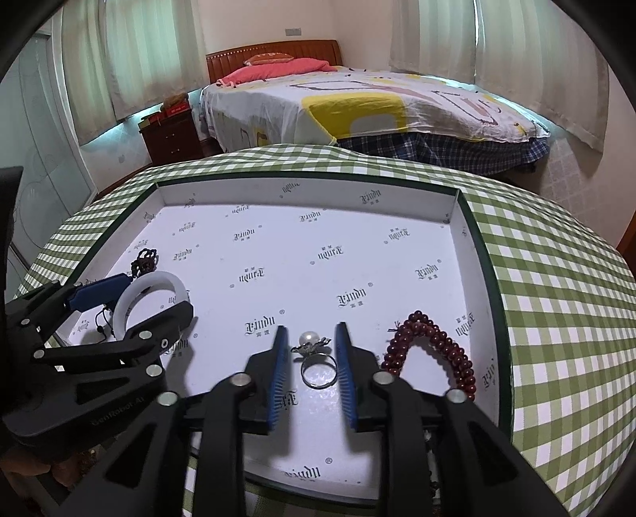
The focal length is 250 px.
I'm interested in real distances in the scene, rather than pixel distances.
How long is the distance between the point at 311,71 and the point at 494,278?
213.1cm

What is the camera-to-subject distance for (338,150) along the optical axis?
1.132ft

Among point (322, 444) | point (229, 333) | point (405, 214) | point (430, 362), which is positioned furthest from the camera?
point (405, 214)

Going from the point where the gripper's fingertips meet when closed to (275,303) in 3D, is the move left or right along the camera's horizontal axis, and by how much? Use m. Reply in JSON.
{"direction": "left", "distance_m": 0.022}

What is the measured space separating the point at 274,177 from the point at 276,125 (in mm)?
307

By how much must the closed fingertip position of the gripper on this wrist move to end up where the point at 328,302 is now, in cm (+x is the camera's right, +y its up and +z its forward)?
(1.1, 1.8, 2.1)

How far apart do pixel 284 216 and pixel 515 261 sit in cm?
21.6

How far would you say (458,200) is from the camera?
0.165m

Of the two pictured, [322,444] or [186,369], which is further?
[186,369]

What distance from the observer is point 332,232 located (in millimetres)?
192

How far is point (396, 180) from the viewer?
18.2 cm

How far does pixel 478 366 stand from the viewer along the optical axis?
0.101m

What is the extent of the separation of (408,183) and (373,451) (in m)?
0.190

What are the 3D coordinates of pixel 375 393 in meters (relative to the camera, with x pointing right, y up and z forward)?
(0.022, -0.040, 0.071)

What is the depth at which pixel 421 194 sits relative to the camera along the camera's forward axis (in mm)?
181

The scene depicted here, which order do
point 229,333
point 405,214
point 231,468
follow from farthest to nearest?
point 405,214, point 229,333, point 231,468

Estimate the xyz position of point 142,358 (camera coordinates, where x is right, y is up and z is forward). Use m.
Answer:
(-0.075, -0.038, 0.086)

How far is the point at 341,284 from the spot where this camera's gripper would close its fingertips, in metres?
0.045

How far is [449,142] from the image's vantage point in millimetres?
484

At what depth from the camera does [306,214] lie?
0.693 ft

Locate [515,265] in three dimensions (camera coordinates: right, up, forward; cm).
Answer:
(17.8, 0.7, 15.4)

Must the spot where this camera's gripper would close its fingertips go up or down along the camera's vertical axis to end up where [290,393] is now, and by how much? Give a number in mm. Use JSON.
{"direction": "down", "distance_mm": 26}

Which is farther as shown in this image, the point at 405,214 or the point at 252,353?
the point at 405,214

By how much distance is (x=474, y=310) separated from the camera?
0.124m

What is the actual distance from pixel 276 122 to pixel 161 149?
1.757m

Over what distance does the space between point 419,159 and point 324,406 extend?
0.519m

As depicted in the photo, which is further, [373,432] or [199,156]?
[199,156]
